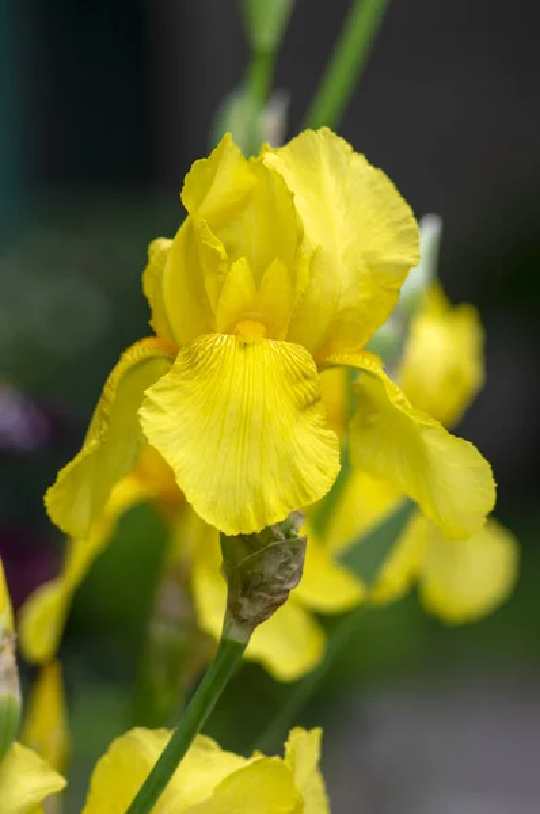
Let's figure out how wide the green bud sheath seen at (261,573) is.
about 1.6 cm
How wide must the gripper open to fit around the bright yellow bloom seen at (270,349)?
about 9.2 cm
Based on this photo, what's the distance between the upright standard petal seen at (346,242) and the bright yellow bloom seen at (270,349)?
about 3.8 cm
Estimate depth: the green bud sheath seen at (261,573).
about 40.6 cm
